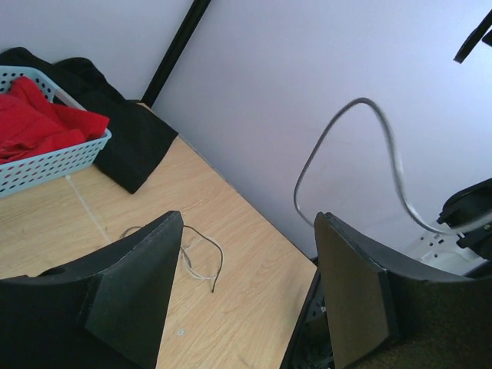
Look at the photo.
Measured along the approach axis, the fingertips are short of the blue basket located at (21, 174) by 21 cm.
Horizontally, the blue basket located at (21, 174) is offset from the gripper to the left.
